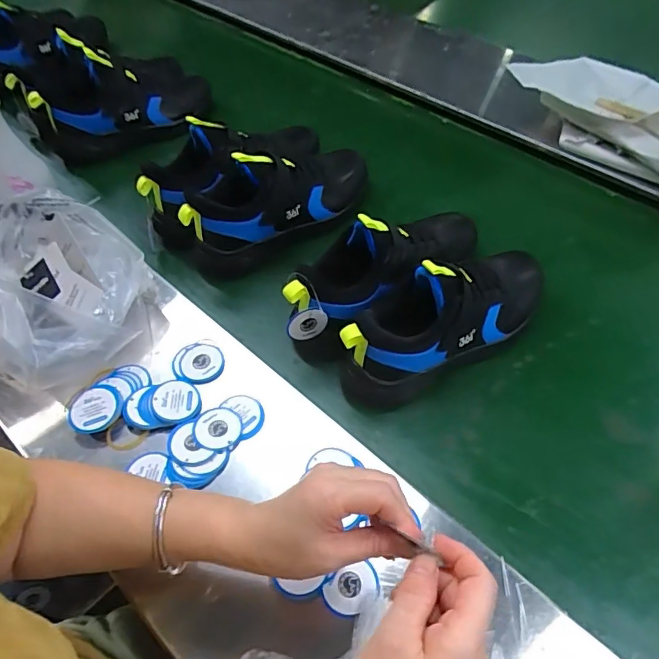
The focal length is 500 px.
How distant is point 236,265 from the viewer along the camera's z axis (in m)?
0.649

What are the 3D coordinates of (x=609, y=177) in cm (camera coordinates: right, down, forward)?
(42.0, -22.7, 74.4)

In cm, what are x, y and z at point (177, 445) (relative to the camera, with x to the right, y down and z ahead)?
(-14.6, 11.2, 47.8)

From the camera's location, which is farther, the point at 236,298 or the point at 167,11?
the point at 167,11

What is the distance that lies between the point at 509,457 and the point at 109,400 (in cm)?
41.3

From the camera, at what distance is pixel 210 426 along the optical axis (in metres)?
0.499

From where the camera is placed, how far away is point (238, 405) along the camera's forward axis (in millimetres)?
519

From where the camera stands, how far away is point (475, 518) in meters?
0.471

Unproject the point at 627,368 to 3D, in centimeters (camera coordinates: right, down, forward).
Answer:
(34.7, 4.5, 57.9)

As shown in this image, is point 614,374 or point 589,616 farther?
point 614,374

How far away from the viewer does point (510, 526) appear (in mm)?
468

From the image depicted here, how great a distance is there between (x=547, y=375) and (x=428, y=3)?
7.425 ft

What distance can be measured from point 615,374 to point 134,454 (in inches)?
20.92

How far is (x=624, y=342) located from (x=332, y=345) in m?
0.354

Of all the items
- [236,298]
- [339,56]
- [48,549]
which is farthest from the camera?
[339,56]

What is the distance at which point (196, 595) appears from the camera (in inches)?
18.92

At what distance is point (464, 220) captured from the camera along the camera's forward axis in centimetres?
65.9

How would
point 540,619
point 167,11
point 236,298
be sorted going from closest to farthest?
point 540,619 < point 236,298 < point 167,11

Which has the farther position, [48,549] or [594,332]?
[594,332]

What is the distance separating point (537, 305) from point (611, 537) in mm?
264

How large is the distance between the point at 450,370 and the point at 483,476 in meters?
0.126

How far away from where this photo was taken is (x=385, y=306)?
1.815ft

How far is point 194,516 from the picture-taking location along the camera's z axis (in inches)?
13.68
